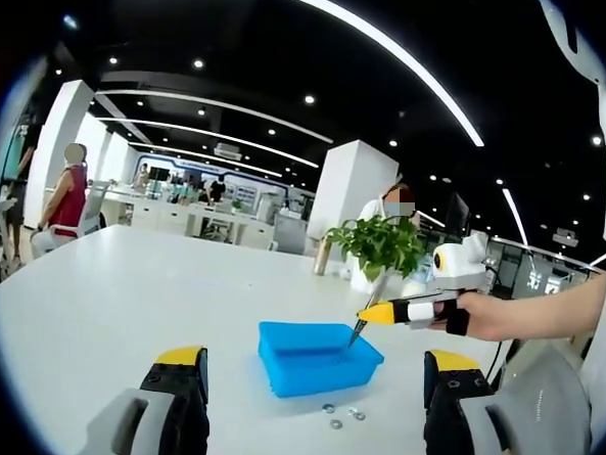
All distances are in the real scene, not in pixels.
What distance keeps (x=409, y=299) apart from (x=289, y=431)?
0.239 meters

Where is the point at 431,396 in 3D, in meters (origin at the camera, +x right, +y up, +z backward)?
(0.054, -0.071, -0.058)

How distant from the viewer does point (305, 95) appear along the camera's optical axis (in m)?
2.590

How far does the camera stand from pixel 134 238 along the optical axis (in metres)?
0.702

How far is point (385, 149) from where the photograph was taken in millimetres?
3280

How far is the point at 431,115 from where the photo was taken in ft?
6.670

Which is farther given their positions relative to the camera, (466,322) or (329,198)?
(329,198)

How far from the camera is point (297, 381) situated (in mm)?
213

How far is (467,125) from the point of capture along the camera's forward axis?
149.7cm

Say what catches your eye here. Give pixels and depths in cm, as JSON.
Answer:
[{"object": "container", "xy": [312, 358], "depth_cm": 31.5}]

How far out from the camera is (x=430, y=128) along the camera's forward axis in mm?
2278

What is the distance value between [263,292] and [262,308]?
0.098 m

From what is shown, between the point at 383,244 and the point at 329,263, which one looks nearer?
the point at 383,244

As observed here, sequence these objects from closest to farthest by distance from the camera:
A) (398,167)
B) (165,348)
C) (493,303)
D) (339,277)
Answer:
(493,303) < (165,348) < (339,277) < (398,167)

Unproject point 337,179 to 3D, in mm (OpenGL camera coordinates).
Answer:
(551, 779, -3391)

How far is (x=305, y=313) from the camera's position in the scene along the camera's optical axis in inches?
19.76

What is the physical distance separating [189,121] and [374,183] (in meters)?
4.069

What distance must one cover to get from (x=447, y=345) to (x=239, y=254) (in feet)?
2.911
